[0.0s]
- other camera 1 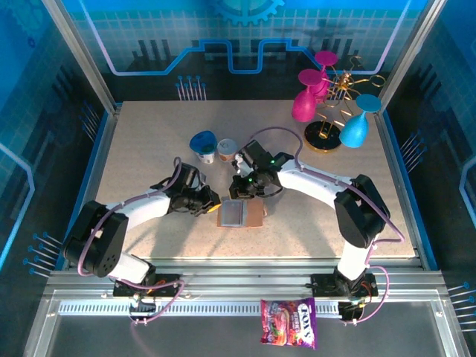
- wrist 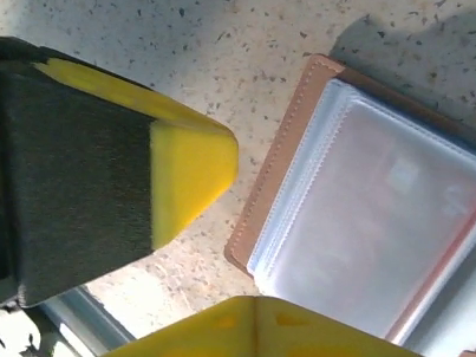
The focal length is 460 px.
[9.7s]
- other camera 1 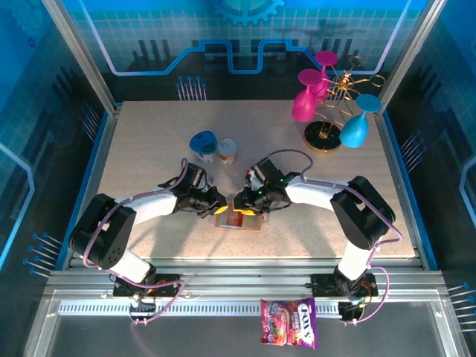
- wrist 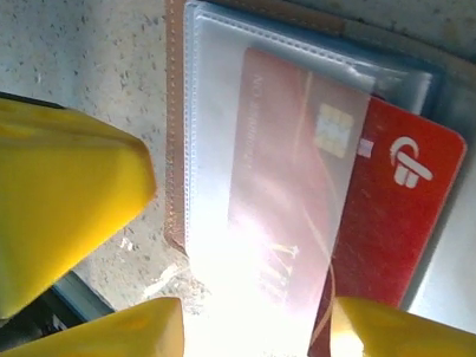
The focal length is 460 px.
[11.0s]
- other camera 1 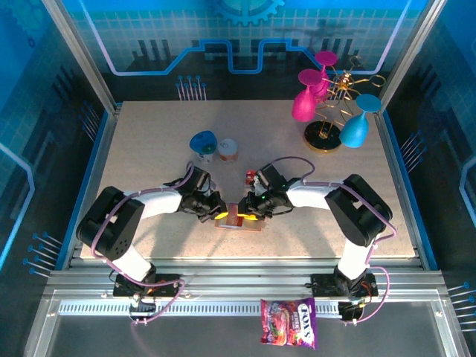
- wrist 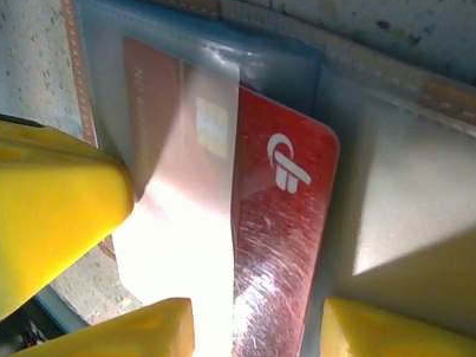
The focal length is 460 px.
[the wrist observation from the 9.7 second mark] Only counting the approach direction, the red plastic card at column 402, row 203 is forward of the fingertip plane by 1.4 centimetres.
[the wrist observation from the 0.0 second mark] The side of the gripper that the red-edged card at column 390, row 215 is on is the right.
